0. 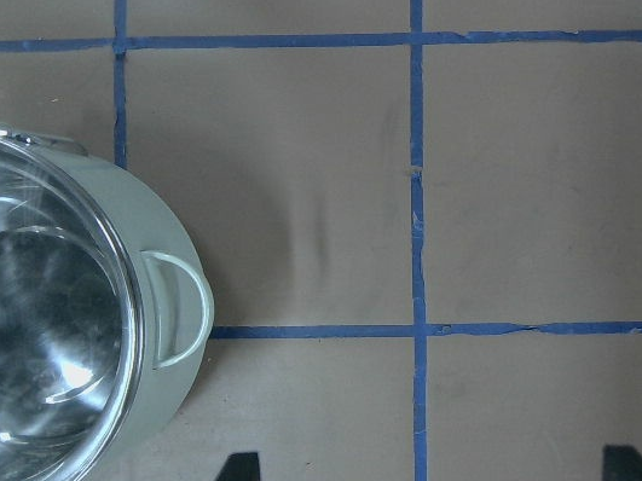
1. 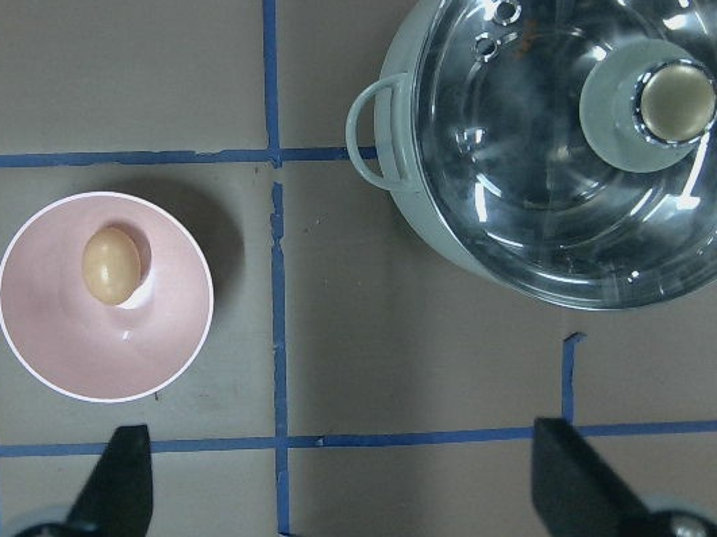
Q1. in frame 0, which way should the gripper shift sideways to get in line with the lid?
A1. Left.

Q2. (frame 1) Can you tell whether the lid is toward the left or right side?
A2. Right.

